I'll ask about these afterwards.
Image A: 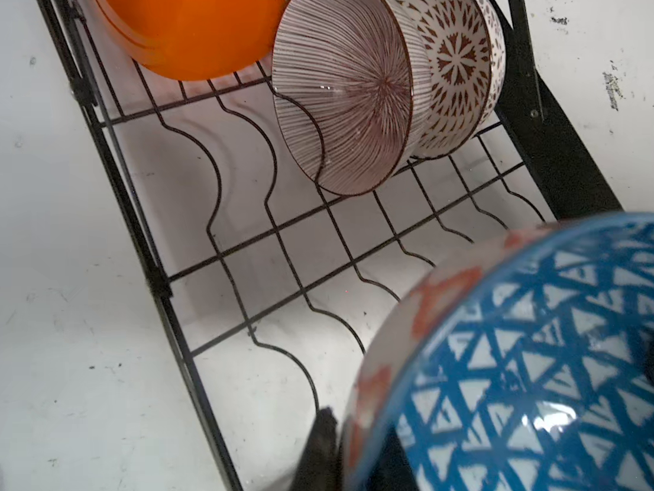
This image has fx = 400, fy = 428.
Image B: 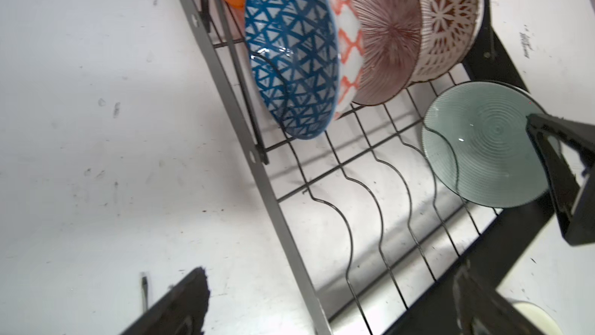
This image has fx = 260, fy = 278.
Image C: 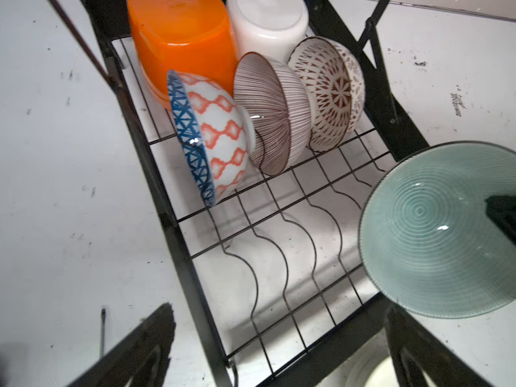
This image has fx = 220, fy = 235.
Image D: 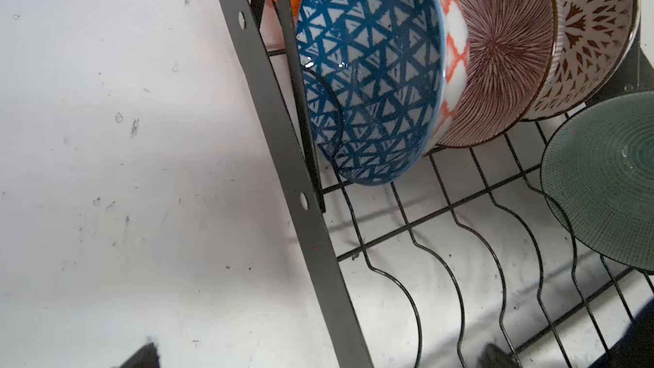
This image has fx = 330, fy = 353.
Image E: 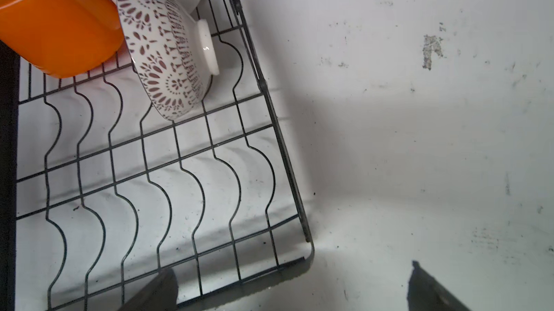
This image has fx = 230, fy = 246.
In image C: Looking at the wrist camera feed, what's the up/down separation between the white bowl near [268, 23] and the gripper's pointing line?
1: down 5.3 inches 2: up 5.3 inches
2
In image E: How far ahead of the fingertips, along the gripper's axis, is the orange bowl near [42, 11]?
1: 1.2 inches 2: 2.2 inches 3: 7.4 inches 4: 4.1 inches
3
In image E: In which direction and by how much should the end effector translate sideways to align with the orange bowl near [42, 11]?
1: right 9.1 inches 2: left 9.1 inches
2
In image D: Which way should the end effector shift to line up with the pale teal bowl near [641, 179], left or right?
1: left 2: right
2
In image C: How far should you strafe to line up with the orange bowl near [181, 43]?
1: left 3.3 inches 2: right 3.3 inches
1
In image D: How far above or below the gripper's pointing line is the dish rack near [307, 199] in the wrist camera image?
up 0.4 inches
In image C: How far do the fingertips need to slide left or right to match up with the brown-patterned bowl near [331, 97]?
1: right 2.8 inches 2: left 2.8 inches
1
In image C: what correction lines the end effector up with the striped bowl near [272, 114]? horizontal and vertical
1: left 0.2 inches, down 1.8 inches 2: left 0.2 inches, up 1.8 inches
2
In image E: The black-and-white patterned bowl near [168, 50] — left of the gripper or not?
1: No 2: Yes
2
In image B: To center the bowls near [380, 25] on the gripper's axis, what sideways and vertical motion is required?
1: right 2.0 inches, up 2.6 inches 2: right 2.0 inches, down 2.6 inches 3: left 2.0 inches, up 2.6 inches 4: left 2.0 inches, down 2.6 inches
1
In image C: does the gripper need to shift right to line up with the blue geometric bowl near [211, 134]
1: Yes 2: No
2
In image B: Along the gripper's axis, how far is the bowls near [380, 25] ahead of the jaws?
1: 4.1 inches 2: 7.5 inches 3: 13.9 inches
2
